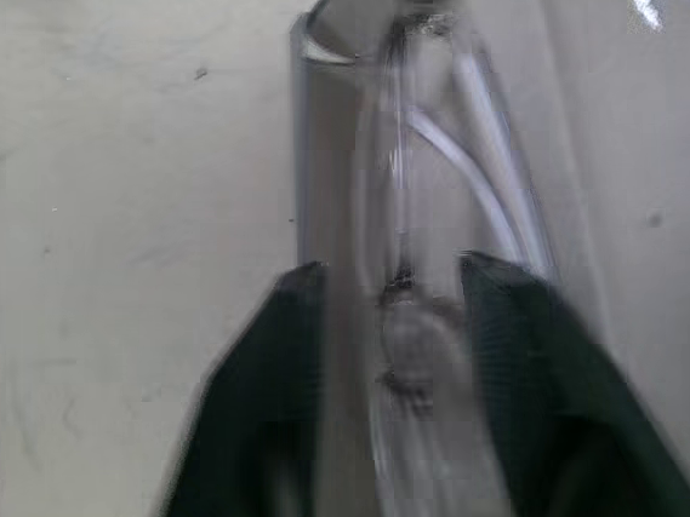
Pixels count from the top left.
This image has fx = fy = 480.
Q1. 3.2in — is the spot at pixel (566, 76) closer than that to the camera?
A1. No.

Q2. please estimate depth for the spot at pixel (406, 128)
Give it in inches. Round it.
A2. 5in.

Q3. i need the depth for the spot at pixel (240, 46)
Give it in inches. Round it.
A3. 5in.

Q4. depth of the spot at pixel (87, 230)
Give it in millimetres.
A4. 136mm.

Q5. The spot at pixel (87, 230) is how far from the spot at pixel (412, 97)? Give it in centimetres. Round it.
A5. 10cm.

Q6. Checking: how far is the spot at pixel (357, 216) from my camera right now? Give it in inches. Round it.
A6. 5in.

